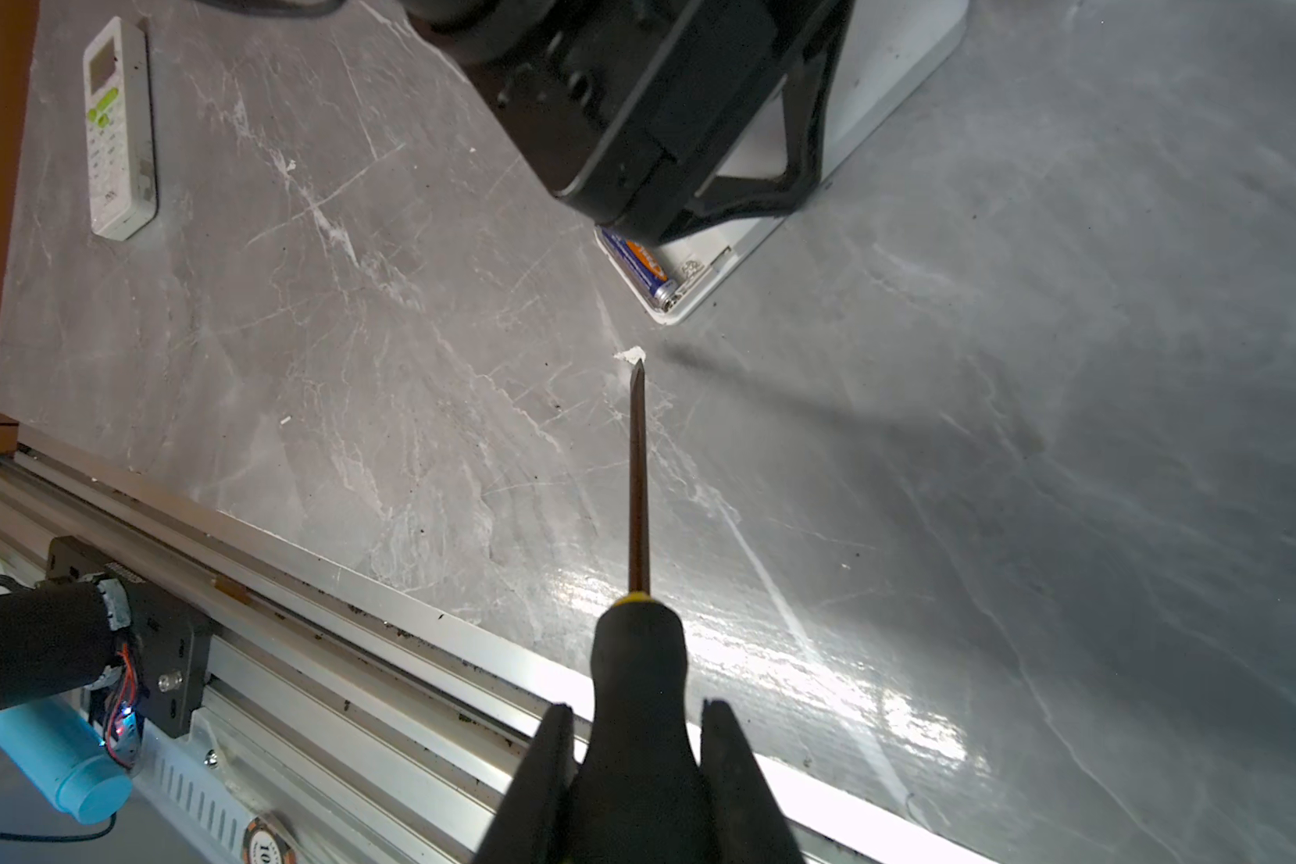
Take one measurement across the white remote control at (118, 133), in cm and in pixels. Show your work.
Real size ≈ 14.7 cm
Edge pixels: (111, 21), (125, 238)
Apparent size = sqrt((125 - 111)^2 + (238 - 21)^2) = 217 px
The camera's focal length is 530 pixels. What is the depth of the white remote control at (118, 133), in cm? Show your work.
Distance = focal length * real size / apparent size = 530 * 14.7 / 217 = 35.9 cm
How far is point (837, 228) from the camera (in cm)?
17.9
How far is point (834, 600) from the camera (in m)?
0.174
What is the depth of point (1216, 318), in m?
0.138
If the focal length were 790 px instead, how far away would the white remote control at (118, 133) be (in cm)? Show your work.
Distance = focal length * real size / apparent size = 790 * 14.7 / 217 = 53.5 cm
